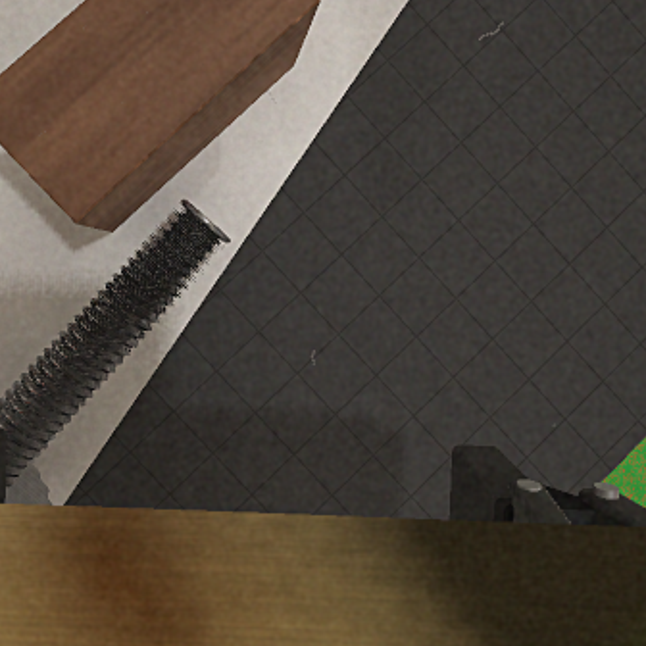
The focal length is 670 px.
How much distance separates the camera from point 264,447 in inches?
9.00

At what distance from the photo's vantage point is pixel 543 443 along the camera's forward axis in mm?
244

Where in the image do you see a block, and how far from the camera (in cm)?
(150, 66), 15.4 cm

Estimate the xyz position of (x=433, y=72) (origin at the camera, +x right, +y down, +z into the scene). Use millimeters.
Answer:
(38, -87, 225)

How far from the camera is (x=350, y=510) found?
23.6 cm

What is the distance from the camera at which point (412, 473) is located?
0.238 metres

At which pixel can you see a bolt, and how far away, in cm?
(75, 358), 18.6 cm

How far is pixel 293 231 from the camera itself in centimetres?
22.3

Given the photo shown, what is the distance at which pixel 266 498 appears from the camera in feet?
0.756

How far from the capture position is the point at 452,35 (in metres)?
0.225

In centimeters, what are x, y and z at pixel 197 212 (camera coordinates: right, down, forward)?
(-3.6, -3.1, 18.5)

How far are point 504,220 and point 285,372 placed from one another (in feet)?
0.304

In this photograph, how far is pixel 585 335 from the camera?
243 millimetres
